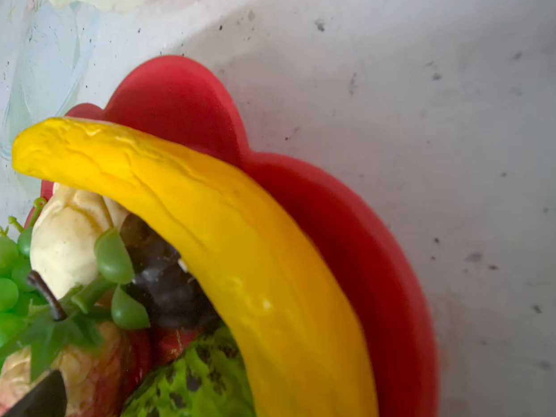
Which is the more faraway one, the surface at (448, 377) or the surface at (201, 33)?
The surface at (201, 33)

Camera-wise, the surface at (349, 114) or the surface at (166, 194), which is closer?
The surface at (166, 194)

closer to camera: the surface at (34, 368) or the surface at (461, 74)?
The surface at (34, 368)

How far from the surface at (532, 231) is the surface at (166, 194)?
Around 102 mm

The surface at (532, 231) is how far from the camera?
Around 102 mm

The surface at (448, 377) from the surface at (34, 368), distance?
Around 135 mm

